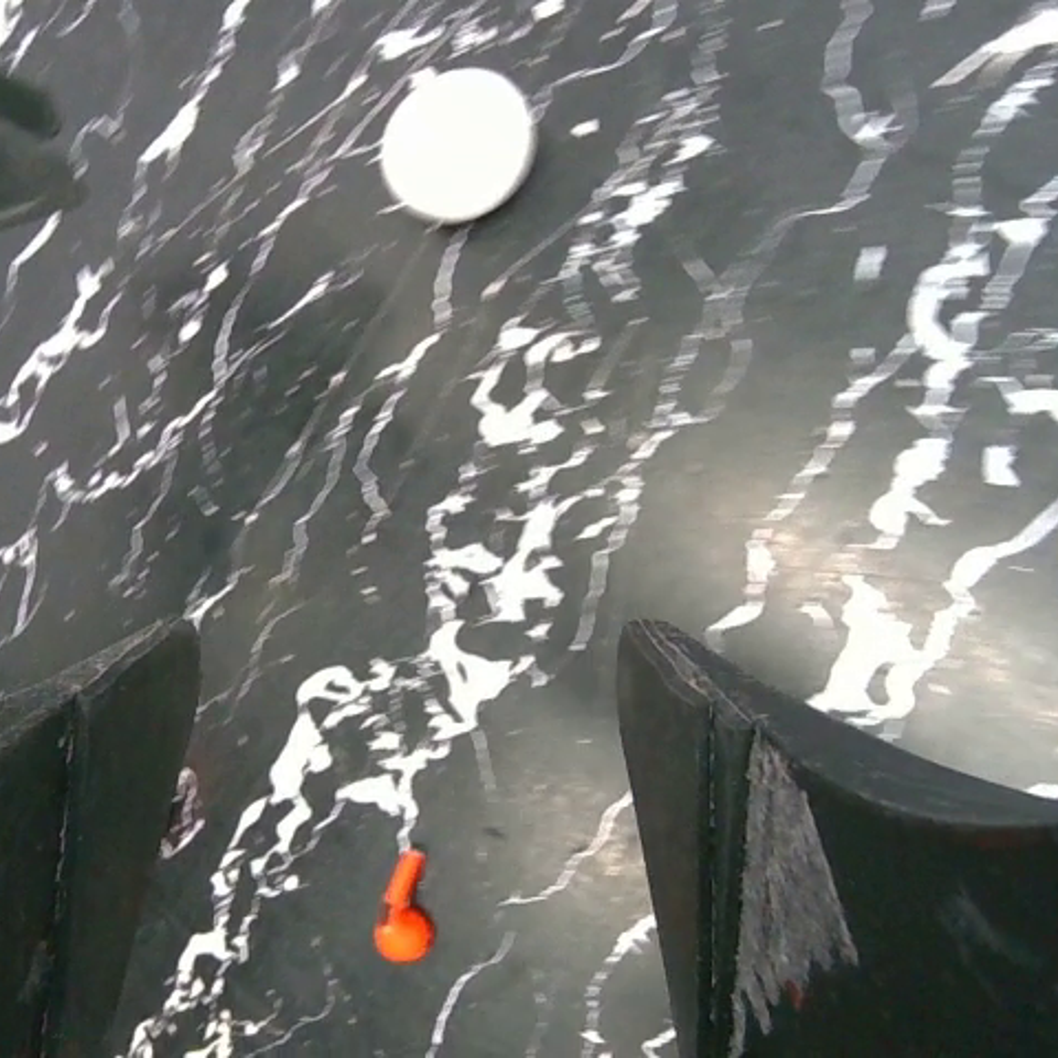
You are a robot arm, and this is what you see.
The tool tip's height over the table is 13.0cm.
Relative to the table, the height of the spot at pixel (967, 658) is 0.0cm.
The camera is 26.9cm above the table.
